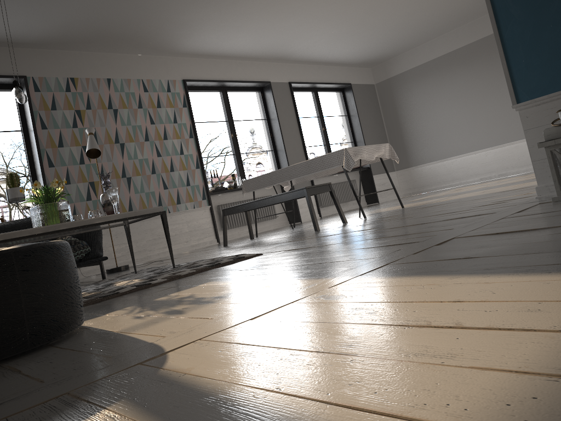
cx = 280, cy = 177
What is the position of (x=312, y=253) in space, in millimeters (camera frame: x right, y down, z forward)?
(176, 425, 2703)

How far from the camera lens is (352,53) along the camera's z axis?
957 centimetres

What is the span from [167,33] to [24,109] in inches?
82.8

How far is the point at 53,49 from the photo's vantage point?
6390mm

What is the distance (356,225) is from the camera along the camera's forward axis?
4352 mm

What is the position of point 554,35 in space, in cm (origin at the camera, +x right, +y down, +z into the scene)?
(159, -82, 281)

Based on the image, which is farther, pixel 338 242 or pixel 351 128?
pixel 351 128

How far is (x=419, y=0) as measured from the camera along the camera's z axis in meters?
7.55

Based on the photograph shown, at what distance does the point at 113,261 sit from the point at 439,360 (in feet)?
20.3

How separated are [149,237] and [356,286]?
572cm

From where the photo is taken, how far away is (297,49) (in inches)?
336

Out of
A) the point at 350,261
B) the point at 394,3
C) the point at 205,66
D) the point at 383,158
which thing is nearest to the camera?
the point at 350,261

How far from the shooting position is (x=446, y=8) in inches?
321

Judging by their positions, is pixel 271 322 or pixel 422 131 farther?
pixel 422 131

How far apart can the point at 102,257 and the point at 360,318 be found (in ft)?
13.3

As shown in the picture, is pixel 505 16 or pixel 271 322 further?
pixel 505 16

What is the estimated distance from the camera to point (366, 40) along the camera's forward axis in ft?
29.2

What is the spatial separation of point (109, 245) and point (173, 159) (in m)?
1.59

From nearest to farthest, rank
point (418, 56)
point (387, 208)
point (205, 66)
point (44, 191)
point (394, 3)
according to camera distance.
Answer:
point (44, 191) < point (387, 208) < point (394, 3) < point (205, 66) < point (418, 56)

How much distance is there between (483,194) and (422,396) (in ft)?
15.1

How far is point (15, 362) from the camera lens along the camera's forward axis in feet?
4.68

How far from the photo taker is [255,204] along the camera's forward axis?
217 inches

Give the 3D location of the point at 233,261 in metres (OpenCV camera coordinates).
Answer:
(-0.31, 0.56, 3.24)
